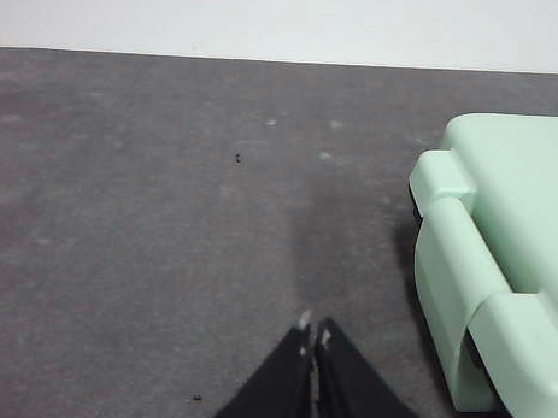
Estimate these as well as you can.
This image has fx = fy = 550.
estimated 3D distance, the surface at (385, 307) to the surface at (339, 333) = 21.2 centimeters.
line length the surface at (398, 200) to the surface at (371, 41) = 34.0 centimeters.
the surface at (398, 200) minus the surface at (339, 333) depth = 30.5 centimeters.
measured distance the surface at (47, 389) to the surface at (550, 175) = 26.0 centimeters.
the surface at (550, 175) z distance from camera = 26.8 centimeters.
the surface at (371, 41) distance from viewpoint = 68.2 centimeters.
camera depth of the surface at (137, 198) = 39.8 centimeters.
